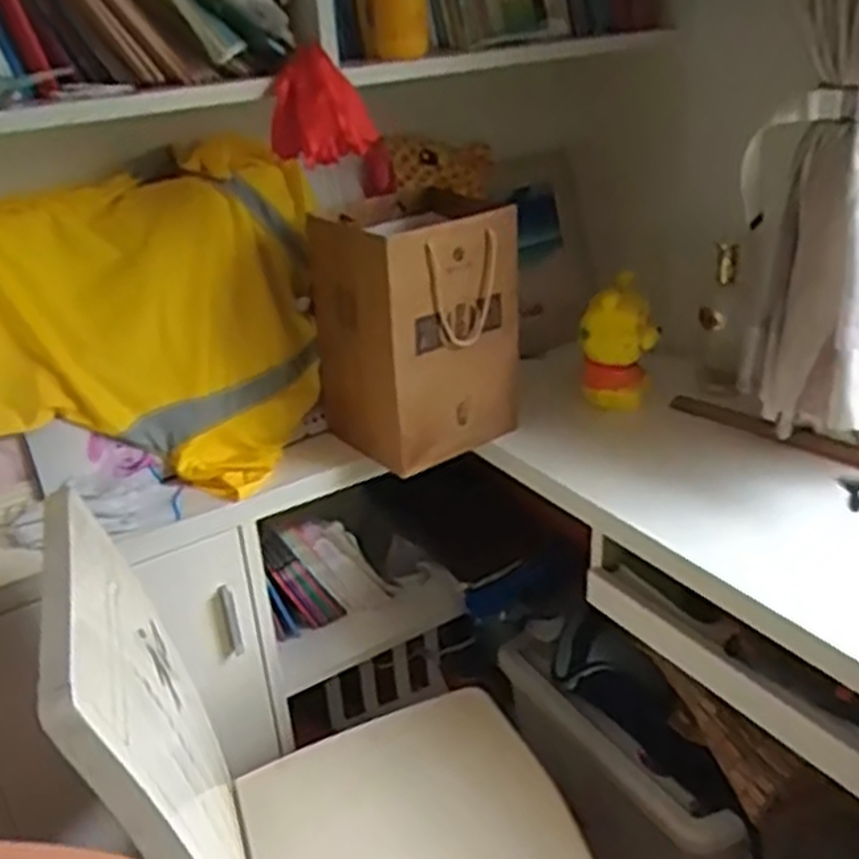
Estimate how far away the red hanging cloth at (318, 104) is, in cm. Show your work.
Edges: (313, 42), (313, 165)
Real span ≈ 14.5 cm
Span in the image = 165 − 42 = 123 px
Focal length ≈ 910 px
Distance from the camera = focal length × real span ÷ span in the image = 910 × 14.5 ÷ 123 = 107.3 cm
